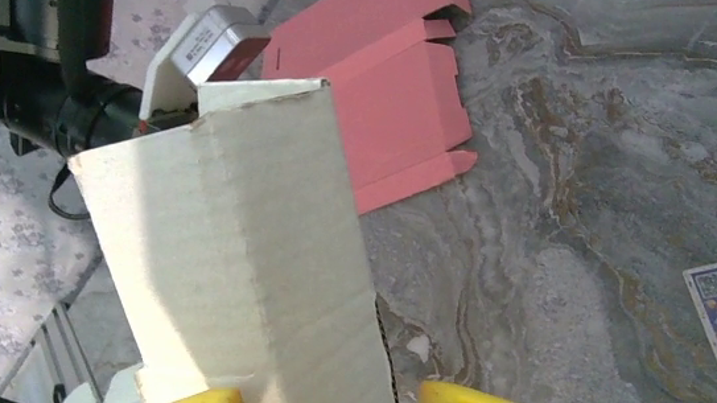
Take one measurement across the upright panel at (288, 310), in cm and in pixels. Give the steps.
Physical size ≈ 4.6 cm
Opposite edges: (137, 344), (374, 292)
Size in pixels = √((374 − 137)² + (344 − 292)²) = 243 px
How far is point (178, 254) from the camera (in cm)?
8.5
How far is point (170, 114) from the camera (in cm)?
28.1
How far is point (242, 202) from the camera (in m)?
0.078
